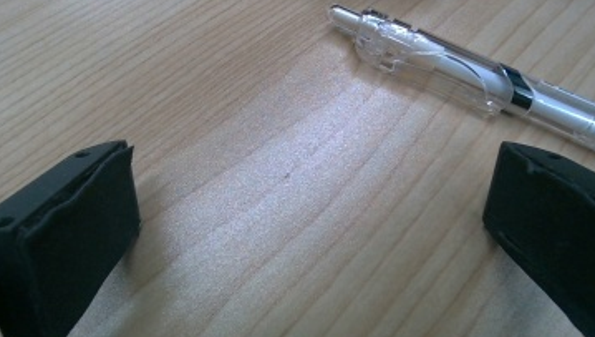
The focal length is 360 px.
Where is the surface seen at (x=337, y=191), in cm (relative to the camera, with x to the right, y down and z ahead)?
(1.1, 0.6, 9.9)

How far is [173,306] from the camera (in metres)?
0.086

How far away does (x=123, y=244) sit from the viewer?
7.9 centimetres

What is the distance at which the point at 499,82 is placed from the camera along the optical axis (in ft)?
0.345

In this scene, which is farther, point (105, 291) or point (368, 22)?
point (368, 22)

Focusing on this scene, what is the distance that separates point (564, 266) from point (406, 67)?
2.70 inches

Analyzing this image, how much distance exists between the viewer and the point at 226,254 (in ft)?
0.300

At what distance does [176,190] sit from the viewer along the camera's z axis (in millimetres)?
97

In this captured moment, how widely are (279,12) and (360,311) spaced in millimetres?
98

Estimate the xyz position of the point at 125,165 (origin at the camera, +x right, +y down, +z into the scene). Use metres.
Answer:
(-0.037, -0.001, 0.076)

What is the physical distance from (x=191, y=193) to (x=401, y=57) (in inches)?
2.97

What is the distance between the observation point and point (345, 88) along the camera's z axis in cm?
11.2

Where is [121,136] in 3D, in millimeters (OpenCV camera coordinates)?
(-51, -9, 103)

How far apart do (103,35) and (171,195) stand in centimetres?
6.3

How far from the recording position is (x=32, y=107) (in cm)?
10.5

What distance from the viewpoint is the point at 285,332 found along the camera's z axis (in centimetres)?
8.5

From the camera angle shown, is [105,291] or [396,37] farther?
[396,37]

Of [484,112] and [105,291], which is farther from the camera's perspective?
[484,112]

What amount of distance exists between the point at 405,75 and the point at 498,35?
39 millimetres

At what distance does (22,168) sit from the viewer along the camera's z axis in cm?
9.8

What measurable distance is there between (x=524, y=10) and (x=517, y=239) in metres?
0.093
